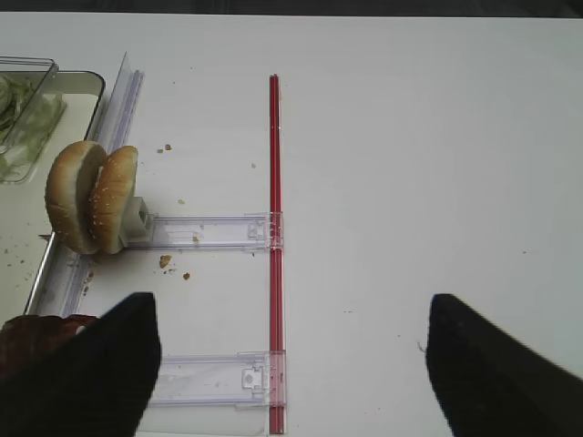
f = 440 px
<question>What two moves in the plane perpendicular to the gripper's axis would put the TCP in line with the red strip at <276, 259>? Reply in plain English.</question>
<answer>To line the gripper up with the red strip at <276, 259> in its own frame, it should move 1.3 centimetres left and 10.7 centimetres down.</answer>
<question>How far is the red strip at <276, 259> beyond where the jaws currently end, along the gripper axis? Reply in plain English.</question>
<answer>Depth-wise, along the approach, the red strip at <276, 259> lies in front of the fingers by 23.3 centimetres.</answer>
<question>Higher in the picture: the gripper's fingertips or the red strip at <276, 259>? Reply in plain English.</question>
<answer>In the picture, the red strip at <276, 259> appears higher than the gripper's fingertips.</answer>
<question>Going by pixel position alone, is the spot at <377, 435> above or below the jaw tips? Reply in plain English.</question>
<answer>The spot at <377, 435> appears below the jaw tips in the photo.</answer>
